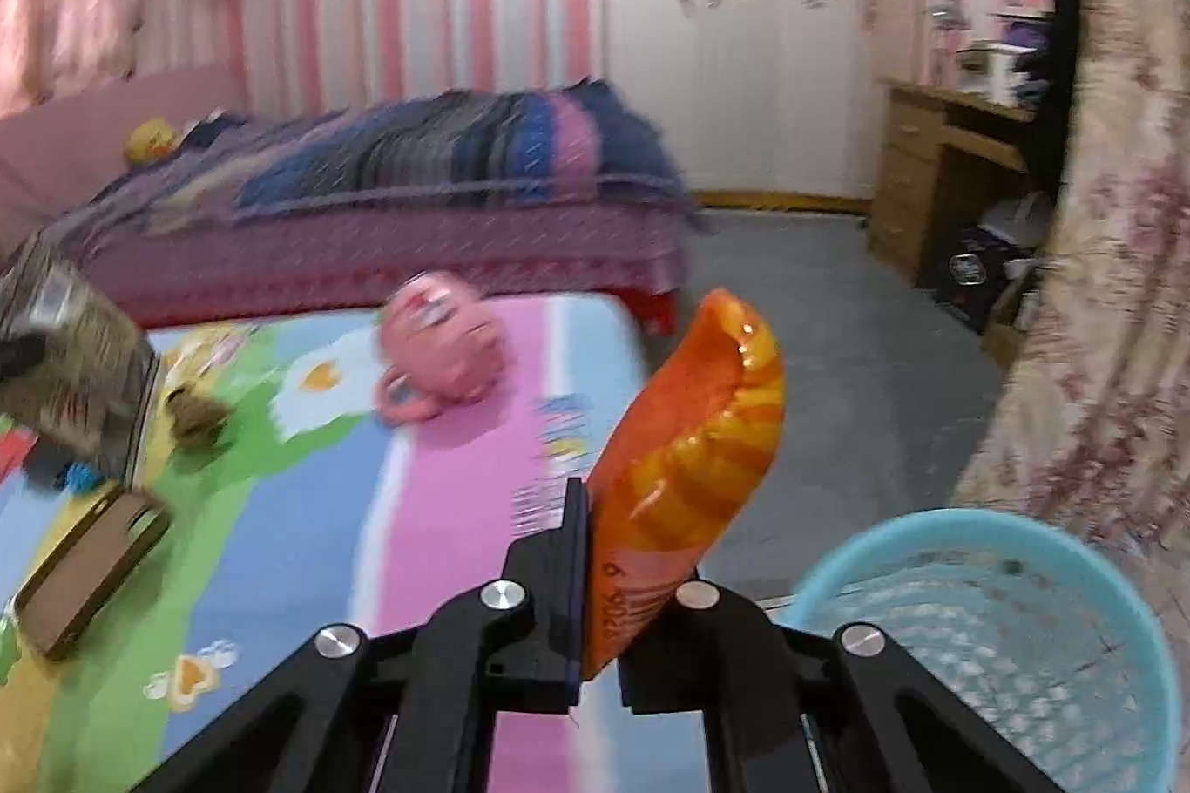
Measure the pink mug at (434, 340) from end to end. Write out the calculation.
Physical size: about 9.5 cm
Opposite edges: (424, 273), (446, 409)
Size in the image = sqrt((446 - 424)^2 + (409 - 273)^2) = 138 px
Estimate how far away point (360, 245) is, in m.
1.066
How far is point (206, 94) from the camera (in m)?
2.163
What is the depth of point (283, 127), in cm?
214.9
